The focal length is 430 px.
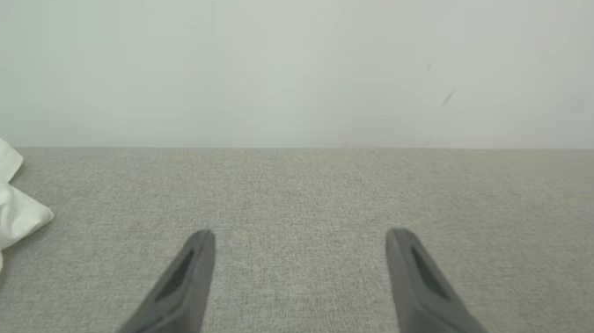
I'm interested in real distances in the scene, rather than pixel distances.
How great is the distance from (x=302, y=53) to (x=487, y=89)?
234mm

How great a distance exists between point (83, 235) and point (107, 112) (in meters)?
0.304

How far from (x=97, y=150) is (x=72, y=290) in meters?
0.186

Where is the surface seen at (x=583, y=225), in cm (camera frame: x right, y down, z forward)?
(18.1, 3.7, 25.9)

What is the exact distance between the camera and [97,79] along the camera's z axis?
19.04 inches

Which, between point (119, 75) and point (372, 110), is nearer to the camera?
point (119, 75)

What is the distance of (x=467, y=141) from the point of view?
56.1cm

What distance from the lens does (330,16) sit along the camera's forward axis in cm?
48.7

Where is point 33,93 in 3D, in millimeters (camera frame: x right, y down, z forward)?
(-294, -81, 481)

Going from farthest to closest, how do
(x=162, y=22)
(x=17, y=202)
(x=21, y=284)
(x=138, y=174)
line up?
(x=162, y=22), (x=138, y=174), (x=17, y=202), (x=21, y=284)

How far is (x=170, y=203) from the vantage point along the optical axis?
26.1 cm

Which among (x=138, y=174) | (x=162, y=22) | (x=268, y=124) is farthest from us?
(x=268, y=124)

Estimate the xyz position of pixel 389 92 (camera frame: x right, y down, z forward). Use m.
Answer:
(0.112, -0.088, 0.526)

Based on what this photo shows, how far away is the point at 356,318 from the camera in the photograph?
18.0cm

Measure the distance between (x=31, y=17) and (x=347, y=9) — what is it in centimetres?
33.2

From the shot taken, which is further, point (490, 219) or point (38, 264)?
point (490, 219)

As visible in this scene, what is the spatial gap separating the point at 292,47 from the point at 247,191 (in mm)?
263

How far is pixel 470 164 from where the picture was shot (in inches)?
13.80

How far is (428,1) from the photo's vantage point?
492 mm

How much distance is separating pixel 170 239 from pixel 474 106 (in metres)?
0.446

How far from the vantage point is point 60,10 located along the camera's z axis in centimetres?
45.6

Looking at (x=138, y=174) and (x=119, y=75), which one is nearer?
(x=138, y=174)

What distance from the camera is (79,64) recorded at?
477 mm
